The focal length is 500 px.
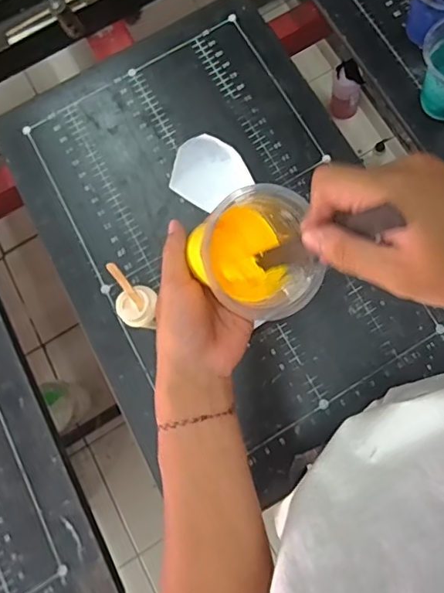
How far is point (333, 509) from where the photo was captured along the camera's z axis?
376mm

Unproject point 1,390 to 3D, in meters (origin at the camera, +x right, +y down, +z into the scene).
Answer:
(-0.250, 0.102, 0.662)

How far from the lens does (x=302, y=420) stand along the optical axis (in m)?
0.586

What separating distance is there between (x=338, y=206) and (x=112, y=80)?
53.3cm

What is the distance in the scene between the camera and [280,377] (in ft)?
1.955

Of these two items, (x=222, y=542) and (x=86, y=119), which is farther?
(x=86, y=119)

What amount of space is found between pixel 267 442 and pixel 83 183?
39.4 cm

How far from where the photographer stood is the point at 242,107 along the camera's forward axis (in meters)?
0.637

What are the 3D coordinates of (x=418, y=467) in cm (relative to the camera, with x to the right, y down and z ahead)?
(14.1, 11.9, 36.3)

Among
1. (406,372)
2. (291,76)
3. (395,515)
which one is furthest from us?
(291,76)

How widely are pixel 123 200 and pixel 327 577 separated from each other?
48.0cm

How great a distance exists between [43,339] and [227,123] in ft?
3.432

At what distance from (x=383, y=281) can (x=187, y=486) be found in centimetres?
22.5

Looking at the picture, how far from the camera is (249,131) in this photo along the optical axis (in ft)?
2.076

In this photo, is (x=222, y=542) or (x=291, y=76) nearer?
(x=222, y=542)

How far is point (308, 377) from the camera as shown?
0.589m

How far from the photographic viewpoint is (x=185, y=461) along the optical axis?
1.314 feet

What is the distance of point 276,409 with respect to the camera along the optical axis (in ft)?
1.946

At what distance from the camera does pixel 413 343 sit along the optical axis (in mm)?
565

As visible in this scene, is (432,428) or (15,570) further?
(15,570)

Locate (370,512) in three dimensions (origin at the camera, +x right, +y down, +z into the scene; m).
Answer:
(0.103, 0.143, 0.356)

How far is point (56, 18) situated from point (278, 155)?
342 mm

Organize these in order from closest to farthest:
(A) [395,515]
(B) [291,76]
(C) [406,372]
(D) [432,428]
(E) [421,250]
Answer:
(E) [421,250], (A) [395,515], (D) [432,428], (C) [406,372], (B) [291,76]
